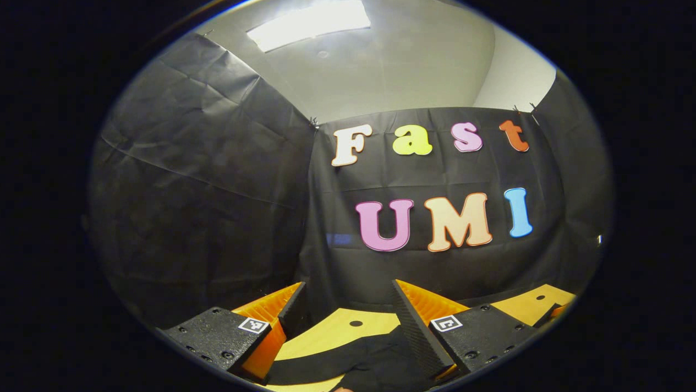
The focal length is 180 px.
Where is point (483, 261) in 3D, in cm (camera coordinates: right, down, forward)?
(66.1, 35.9, 60.4)

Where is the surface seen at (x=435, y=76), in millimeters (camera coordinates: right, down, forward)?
(962, -1506, 1300)

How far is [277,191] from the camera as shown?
80.5 cm

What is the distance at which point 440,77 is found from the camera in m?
1.296

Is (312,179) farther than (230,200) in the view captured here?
Yes

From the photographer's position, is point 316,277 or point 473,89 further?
point 473,89

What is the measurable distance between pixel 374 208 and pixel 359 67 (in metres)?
1.815

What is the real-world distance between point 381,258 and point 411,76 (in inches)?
81.58

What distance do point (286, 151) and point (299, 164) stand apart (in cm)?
16.5

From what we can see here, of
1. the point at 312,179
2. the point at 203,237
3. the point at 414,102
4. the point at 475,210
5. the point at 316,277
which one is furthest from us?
the point at 414,102

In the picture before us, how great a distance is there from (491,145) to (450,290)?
0.914 metres

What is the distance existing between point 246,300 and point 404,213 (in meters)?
0.842

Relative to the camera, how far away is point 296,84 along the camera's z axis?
5.837ft

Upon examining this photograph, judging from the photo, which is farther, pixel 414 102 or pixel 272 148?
pixel 414 102

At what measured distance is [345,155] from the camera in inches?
42.98

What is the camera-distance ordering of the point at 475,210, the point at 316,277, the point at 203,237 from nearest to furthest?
the point at 203,237, the point at 475,210, the point at 316,277

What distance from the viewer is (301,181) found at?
1.055 metres

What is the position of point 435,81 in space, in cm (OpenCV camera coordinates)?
(98.8, -148.2, 137.7)

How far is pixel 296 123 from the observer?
3.308 feet

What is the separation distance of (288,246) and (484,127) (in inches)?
54.35

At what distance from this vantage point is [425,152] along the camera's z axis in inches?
33.90

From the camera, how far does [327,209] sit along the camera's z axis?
1052mm

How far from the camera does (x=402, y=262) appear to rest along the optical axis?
778 mm
